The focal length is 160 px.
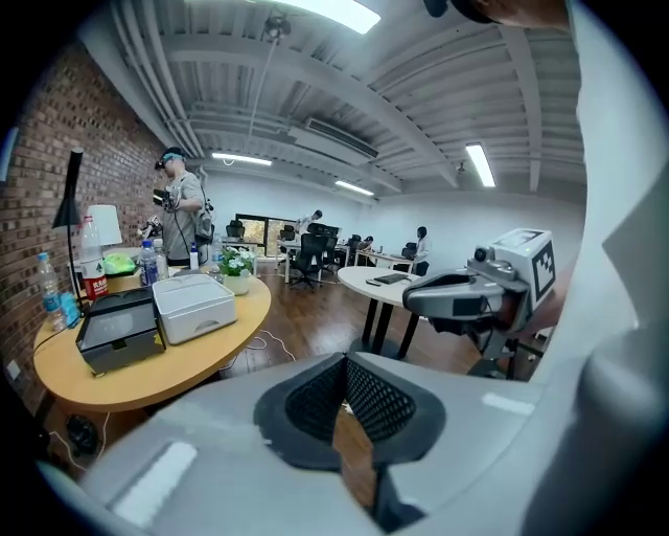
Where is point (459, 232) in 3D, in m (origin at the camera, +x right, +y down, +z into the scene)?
(2.707, -0.843, 2.957)

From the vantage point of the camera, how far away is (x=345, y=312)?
2.16m

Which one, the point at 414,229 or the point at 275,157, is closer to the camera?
the point at 275,157

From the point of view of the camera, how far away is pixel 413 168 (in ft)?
9.92

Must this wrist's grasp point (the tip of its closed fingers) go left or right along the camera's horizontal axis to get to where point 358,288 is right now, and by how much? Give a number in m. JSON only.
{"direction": "right", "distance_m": 0.108}

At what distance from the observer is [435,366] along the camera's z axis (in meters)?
1.19

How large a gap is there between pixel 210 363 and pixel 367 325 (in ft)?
4.68

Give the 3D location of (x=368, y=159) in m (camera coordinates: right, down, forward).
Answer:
(0.570, -2.068, 2.552)

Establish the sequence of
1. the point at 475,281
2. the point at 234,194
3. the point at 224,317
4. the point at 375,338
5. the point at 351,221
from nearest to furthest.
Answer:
the point at 475,281
the point at 224,317
the point at 375,338
the point at 234,194
the point at 351,221

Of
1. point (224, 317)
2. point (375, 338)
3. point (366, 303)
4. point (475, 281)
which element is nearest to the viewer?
point (475, 281)

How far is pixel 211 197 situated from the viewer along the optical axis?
2887 millimetres

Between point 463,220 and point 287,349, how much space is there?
4.02 m

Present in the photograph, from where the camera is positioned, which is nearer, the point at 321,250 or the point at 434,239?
the point at 321,250

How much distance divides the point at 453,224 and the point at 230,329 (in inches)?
163.36

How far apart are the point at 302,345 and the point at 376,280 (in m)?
0.92

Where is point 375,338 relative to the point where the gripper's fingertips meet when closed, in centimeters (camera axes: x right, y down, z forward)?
(27.0, 44.4, 97.4)

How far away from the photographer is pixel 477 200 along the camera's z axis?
2.57 m

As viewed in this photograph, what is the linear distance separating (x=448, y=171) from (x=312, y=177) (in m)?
3.23

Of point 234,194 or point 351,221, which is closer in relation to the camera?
point 234,194

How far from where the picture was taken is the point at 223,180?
2897mm

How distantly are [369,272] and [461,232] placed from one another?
10.117 feet

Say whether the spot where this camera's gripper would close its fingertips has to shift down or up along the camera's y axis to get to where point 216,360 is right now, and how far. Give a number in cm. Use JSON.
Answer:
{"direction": "down", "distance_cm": 13.3}

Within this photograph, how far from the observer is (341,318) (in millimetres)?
1973

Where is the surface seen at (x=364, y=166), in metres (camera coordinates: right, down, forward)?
(0.605, -2.372, 3.198)

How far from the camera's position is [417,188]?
11.936ft

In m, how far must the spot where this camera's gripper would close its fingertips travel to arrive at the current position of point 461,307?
0.12

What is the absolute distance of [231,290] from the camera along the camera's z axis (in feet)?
1.79
